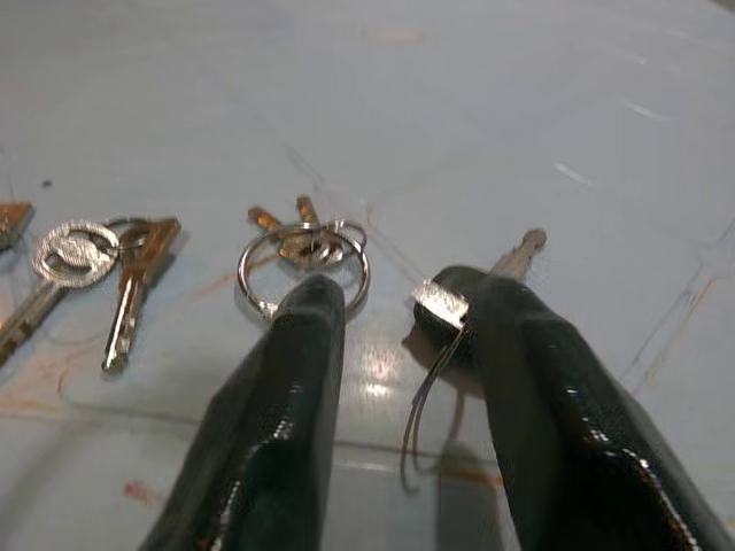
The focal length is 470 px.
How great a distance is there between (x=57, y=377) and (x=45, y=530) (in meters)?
0.038

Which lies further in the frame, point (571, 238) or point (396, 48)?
point (396, 48)

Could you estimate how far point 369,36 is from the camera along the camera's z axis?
31.8 centimetres

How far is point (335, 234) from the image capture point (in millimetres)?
156

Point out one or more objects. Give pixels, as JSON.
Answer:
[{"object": "key ring", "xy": [302, 261]}, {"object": "black-headed key", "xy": [466, 312]}]

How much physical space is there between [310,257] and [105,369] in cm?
6.4

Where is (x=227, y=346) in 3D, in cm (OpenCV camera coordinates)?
(-3.8, 2.2, 12.8)

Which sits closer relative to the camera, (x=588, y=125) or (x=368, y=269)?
(x=368, y=269)

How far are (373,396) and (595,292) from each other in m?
0.084

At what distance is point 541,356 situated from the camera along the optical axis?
0.232 feet

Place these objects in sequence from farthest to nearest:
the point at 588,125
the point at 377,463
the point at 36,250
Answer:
the point at 588,125 > the point at 36,250 > the point at 377,463

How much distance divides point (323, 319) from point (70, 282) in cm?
9.6

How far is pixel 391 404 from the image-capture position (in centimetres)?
11.7

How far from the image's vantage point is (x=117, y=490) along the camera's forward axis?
0.099 metres

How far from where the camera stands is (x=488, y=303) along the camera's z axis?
95 millimetres

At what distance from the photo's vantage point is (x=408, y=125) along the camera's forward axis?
227 mm

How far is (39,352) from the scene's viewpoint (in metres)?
0.123

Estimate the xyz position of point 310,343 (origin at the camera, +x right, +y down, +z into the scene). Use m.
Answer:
(-0.009, 0.012, 0.072)
